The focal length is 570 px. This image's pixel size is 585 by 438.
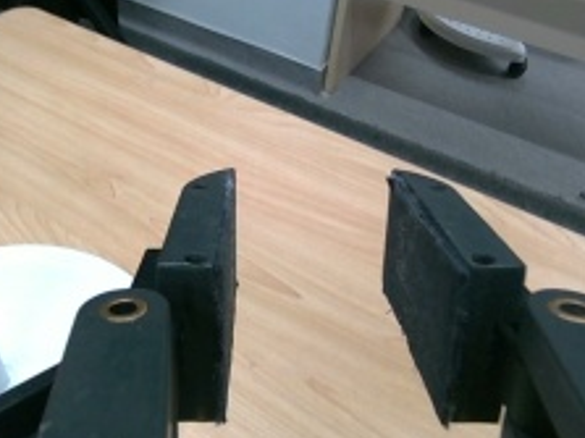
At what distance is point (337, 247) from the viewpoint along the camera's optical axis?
44.0 cm

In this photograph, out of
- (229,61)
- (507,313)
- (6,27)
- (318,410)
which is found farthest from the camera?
(229,61)

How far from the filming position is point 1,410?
6.2cm

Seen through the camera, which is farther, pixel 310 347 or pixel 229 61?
pixel 229 61

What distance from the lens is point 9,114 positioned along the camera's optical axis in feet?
1.662

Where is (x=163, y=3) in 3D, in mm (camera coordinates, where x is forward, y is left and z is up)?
(1721, 402, 672)

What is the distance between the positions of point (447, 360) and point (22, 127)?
501mm

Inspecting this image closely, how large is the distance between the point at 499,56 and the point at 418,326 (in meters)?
1.859

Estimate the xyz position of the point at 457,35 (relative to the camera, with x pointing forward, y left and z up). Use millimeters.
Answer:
(1772, -515, 575)

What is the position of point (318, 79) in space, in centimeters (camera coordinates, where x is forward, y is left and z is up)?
(161.6, -7.3, 39.9)

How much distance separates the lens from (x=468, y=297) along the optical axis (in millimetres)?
75

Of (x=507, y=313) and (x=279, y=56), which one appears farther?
(x=279, y=56)

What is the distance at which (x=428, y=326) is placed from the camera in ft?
0.286

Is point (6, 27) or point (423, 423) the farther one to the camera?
point (6, 27)

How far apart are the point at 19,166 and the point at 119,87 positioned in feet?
0.458

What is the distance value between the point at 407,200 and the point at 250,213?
36.4 cm

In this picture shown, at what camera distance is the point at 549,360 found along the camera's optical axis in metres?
0.065

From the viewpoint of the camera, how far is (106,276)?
14.92 inches

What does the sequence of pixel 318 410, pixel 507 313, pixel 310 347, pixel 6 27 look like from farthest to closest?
1. pixel 6 27
2. pixel 310 347
3. pixel 318 410
4. pixel 507 313

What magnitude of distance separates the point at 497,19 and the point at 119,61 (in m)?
1.026

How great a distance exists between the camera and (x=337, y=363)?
0.371 metres

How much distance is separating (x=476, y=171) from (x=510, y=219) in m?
1.019

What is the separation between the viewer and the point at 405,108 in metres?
1.618
